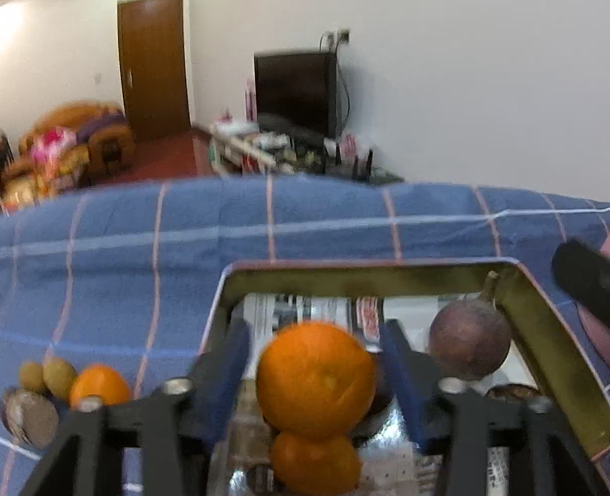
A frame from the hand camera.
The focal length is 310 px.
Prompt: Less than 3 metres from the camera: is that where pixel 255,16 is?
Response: yes

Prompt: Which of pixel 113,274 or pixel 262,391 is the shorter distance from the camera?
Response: pixel 262,391

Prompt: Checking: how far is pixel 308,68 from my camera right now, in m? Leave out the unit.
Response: 1.35

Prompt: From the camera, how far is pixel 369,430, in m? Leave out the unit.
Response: 0.14

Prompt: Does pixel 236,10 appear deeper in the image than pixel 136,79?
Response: no

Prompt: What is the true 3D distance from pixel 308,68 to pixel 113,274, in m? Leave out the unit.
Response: 1.47

